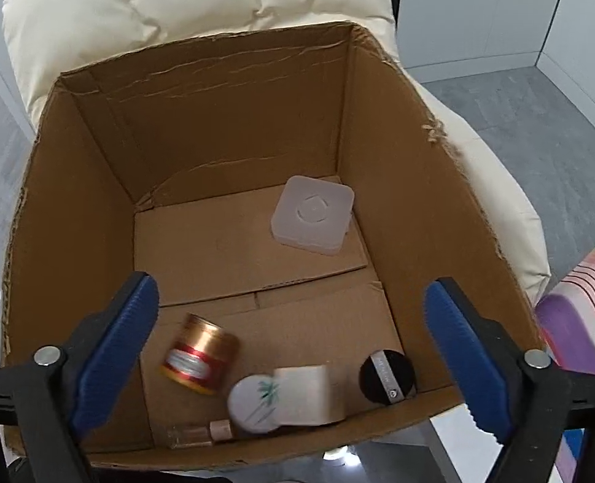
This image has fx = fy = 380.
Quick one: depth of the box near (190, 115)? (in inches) 13.6in
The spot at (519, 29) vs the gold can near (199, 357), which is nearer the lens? the gold can near (199, 357)
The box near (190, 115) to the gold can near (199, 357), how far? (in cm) 22.9cm
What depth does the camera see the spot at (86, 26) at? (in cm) 34.1cm
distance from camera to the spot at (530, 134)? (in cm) 105.7cm
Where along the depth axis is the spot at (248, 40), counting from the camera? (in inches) 11.2in
